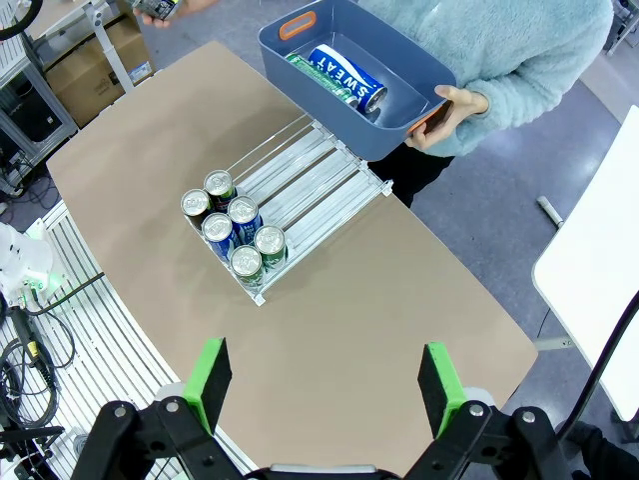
Can you tell how much farther the camera is from the point at (x=105, y=83) than from the point at (x=86, y=351)? Use a full sentence.
Relative to the point at (x=86, y=351), the point at (x=105, y=83) is further back by 0.88 meters.

Quick one: depth of the point at (x=317, y=140)? Use a full sentence.
The point at (x=317, y=140) appears at a camera distance of 0.80 meters.

Could you estimate how far the point at (x=532, y=211) is from the camera? Use a full sentence.
The depth of the point at (x=532, y=211) is 1.83 meters.

Tell me whether the point at (x=198, y=55) is closer to the camera than the point at (x=566, y=95).
Yes.

What's the depth of the point at (x=191, y=16) in this frame? Use a full sentence.
In camera coordinates, the point at (x=191, y=16) has a depth of 2.01 meters.

Q: distance between the point at (x=566, y=95) and the point at (x=191, y=16)? Use a full sentence.
The real-world distance between the point at (x=566, y=95) and the point at (x=191, y=16) is approximately 2.85 meters.

